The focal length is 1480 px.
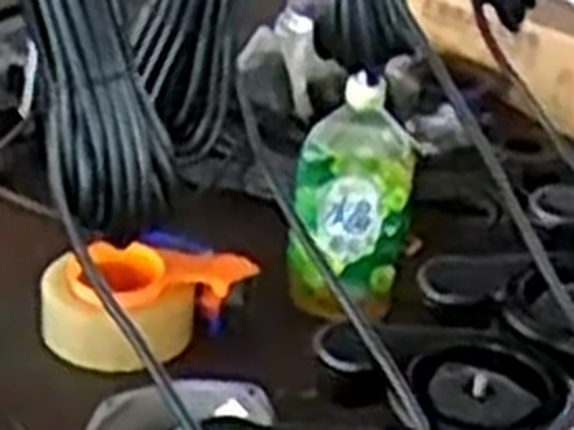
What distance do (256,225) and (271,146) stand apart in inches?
3.24

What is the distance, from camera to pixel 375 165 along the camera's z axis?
1156 millimetres

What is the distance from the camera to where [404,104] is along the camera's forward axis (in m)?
1.43

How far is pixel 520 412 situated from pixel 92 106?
30.7 centimetres

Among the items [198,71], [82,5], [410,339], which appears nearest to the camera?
[82,5]

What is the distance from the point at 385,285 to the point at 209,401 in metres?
0.26

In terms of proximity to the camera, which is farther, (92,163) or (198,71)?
(198,71)

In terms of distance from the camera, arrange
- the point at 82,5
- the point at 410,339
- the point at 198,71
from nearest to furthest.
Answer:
1. the point at 82,5
2. the point at 198,71
3. the point at 410,339

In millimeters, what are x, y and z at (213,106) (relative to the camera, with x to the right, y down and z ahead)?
(-41, -60, 826)

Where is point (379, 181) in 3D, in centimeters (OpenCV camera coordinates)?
(7.3, -2.6, 116.1)

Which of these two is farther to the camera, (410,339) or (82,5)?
(410,339)

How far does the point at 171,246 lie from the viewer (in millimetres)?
1176

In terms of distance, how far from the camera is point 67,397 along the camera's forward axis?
3.755 feet

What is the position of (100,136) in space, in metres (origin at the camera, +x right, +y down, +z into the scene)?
(-0.091, -0.039, 0.728)

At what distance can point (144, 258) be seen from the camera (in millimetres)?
1166

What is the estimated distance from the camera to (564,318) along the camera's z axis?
0.92 meters

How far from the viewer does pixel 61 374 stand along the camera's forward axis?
3.859 ft

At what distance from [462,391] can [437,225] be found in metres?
0.46

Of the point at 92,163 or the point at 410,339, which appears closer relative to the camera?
the point at 92,163

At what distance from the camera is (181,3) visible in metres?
0.80

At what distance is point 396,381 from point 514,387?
0.08 m

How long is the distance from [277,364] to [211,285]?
110 mm

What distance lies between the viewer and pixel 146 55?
805 millimetres
